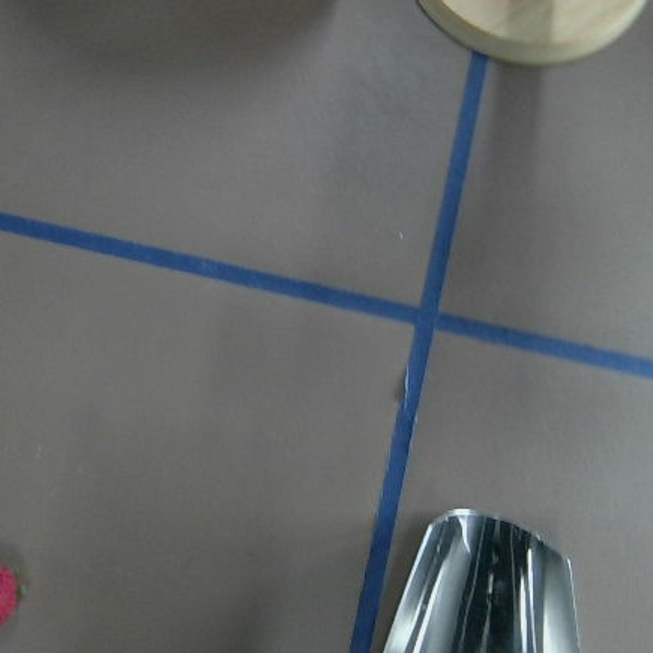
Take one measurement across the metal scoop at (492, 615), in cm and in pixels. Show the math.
Physical size ≈ 8.9 cm
Endpoints: (395, 615), (574, 615)
Size in pixels = 574 − 395 = 179 px
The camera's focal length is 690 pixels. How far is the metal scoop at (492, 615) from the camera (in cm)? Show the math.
Depth = focal length × physical size / size in pixels = 690 × 8.9 / 179 = 34.3 cm
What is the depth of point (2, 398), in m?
0.361
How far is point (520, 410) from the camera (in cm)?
36.5
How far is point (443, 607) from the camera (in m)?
0.336
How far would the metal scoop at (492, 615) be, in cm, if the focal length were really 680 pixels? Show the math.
Depth = focal length × physical size / size in pixels = 680 × 8.9 / 179 = 33.8 cm
